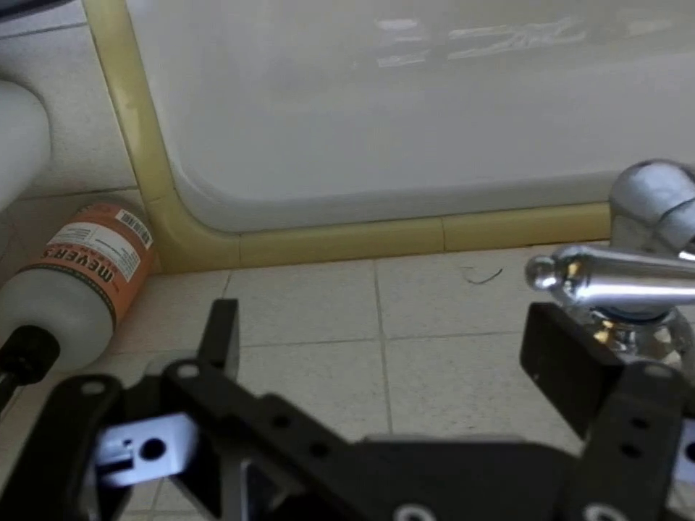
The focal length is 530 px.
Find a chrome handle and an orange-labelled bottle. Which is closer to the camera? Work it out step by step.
Chrome handle: pixel (643, 278), depth: about 16.8 cm
Orange-labelled bottle: pixel (79, 283), depth: about 30.1 cm
Compare the depths: 16.8 < 30.1
Answer: chrome handle
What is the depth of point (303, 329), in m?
0.332
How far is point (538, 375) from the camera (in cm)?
14.9
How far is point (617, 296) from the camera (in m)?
0.169
